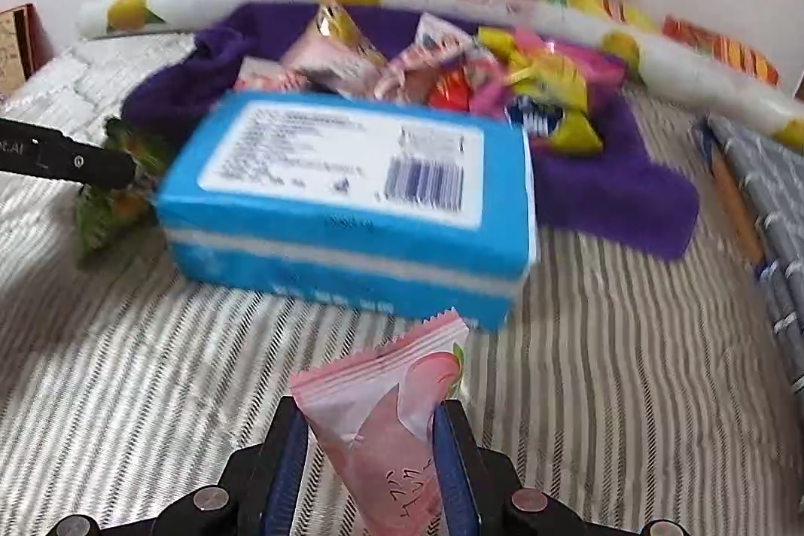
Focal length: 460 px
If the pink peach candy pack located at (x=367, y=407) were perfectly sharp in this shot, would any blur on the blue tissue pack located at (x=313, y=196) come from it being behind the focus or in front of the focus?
behind the focus

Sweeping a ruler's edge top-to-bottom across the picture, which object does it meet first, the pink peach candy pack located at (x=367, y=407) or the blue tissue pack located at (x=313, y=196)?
the blue tissue pack

